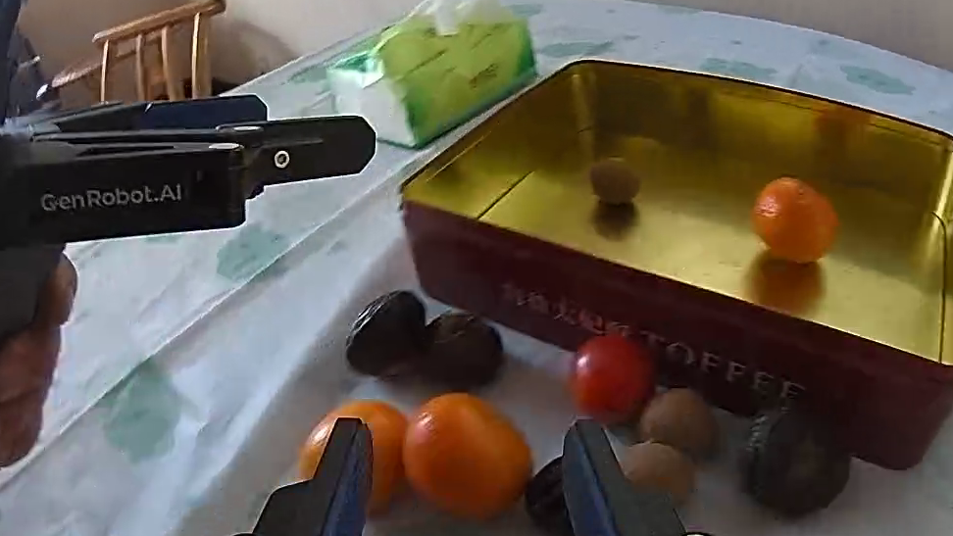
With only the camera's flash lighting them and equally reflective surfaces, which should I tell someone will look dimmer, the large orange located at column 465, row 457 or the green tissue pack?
The green tissue pack.
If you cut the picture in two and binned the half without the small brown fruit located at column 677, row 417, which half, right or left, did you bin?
Left.
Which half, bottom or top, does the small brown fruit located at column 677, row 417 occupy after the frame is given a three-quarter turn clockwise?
Top.
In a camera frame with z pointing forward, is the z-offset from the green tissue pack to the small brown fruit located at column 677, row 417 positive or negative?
Negative.
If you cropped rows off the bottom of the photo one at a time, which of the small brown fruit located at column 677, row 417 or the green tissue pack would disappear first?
The small brown fruit.
